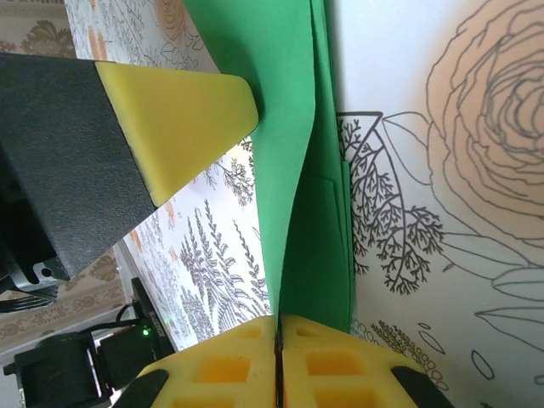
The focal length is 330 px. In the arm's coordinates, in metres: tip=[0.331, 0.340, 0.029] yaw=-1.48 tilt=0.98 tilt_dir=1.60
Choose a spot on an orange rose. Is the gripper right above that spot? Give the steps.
Orange rose: at (486, 81)
Spot straight below the gripper: (304, 317)
Error right in the picture ≈ 0.034 m
Error up in the picture ≈ 0.066 m
Picture right, in the arm's axes = (cos(yaw), sin(yaw)) = (cos(-1.48), sin(-1.48)) = (0.091, -0.996)
Picture up, in the arm's axes = (-sin(yaw), cos(yaw)) = (0.996, 0.091)
Move = error right · picture right + error up · picture up = 0.034 · (0.091, -0.996) + 0.066 · (0.996, 0.091) = (0.069, -0.028) m
Target = tip + move = (0.331, 0.340) + (0.069, -0.028) = (0.400, 0.312) m
Length of the move = √(0.069² + (-0.028)²) = 0.074 m
Lined up (within 0.02 m)? 0.074 ≥ 0.02, so no
